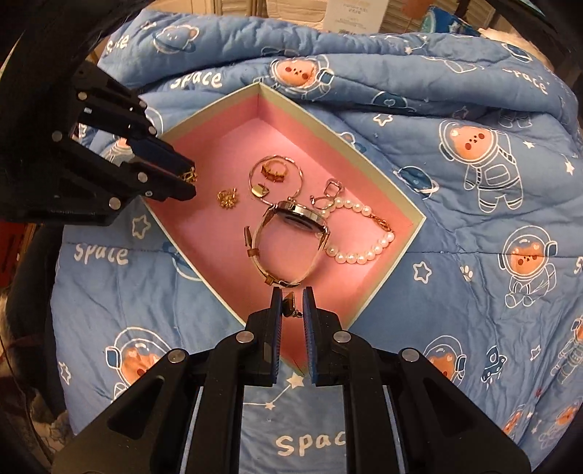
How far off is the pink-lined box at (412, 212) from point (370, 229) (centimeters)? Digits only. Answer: 4.5
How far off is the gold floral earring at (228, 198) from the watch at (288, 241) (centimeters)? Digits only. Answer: 6.4
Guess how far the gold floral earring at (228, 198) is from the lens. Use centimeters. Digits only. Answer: 18.7
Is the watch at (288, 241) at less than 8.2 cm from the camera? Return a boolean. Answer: False
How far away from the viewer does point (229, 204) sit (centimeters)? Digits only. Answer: 18.6
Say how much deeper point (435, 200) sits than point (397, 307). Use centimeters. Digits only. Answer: 3.7
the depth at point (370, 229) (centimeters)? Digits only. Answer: 19.9
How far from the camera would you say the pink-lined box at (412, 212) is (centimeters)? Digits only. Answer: 16.4
